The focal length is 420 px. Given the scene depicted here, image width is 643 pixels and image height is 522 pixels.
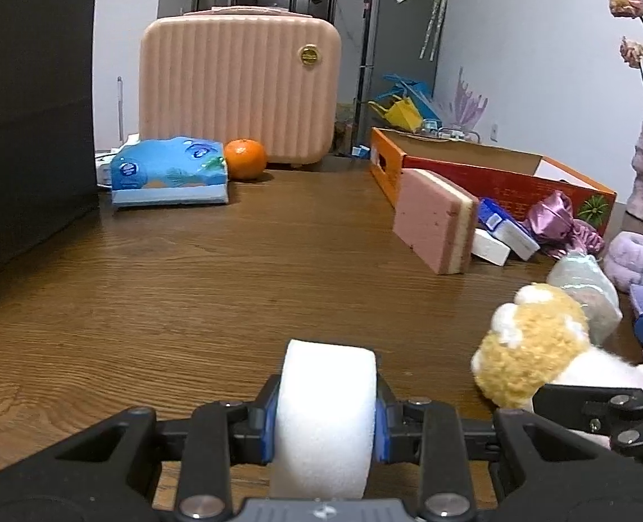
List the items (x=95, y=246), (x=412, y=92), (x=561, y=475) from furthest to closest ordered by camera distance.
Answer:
1. (x=412, y=92)
2. (x=95, y=246)
3. (x=561, y=475)

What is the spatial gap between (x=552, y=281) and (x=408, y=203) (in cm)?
16.8

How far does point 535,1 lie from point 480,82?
70.0 centimetres

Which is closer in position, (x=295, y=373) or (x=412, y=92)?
(x=295, y=373)

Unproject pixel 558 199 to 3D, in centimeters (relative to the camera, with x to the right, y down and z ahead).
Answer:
(25.9, -7.0, 40.6)

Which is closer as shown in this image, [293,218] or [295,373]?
[295,373]

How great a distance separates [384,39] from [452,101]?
0.750m

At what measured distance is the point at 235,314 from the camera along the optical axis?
278mm

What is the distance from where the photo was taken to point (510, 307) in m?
0.205

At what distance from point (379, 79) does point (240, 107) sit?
104.66 inches

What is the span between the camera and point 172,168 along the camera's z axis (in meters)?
0.432

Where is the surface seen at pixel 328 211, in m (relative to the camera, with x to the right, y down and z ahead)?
(0.008, -0.056, 0.478)

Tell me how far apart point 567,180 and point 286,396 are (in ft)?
2.170

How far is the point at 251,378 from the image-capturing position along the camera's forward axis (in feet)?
0.731

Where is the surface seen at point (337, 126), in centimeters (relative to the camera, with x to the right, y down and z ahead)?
(17.4, -149.0, 450.3)

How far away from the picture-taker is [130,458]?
70 mm

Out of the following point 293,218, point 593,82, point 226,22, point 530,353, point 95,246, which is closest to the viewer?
point 530,353

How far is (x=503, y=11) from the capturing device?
1.765 metres

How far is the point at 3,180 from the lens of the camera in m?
0.281

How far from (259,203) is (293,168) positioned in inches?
7.02

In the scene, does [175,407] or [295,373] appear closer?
[295,373]

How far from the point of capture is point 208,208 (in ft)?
1.498

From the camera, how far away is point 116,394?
197mm
